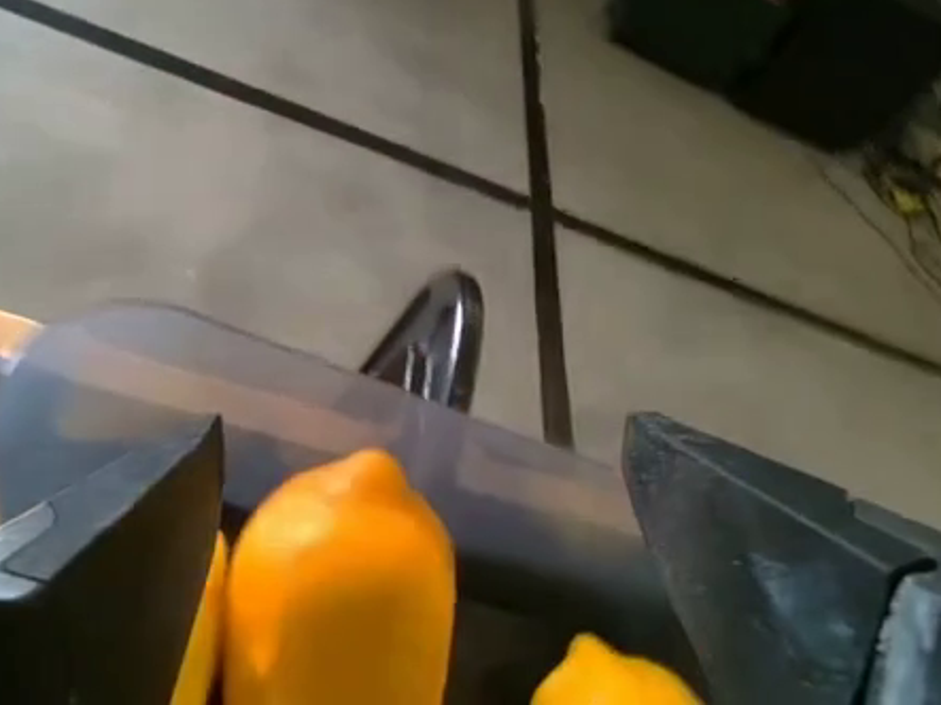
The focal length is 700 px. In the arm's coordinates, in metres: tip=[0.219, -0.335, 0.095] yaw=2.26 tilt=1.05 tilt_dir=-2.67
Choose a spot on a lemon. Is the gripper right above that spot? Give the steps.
Lemon: at (343, 565)
Where the gripper would land: (371, 513)
Offset right in the picture: about -0.005 m
Offset up in the picture: about -0.010 m
Picture right, in the arm's axes = (cos(yaw), sin(yaw)) = (cos(2.26), sin(2.26)) = (-0.636, 0.772)
Picture up, in the arm's axes = (-sin(yaw), cos(yaw)) = (-0.772, -0.636)
Move = offset right * picture right + offset up * picture up = -0.005 * (-0.636, 0.772) + (-0.010) * (-0.772, -0.636) = (0.011, 0.003) m
Target = tip + move = (0.219, -0.335) + (0.011, 0.003) = (0.230, -0.332) m
Distance to move = sqrt(0.011^2 + 0.003^2) = 0.011 m
Lined up (within 0.02 m)? 0.011 < 0.02, so yes
